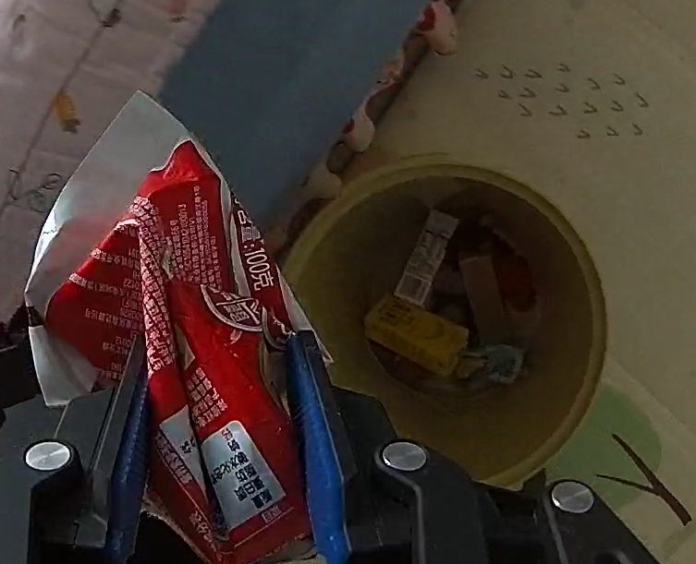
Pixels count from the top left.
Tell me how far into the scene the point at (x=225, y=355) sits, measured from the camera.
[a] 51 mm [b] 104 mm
[b]
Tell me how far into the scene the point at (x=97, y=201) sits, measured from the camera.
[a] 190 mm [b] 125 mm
[b]
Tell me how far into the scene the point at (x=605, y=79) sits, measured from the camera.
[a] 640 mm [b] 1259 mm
[a]
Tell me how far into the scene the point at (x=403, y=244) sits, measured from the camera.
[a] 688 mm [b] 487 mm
[a]
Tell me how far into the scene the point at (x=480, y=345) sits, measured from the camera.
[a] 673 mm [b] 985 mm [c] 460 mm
[a]
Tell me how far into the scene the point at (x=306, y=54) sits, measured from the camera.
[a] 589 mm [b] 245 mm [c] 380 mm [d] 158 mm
[c]
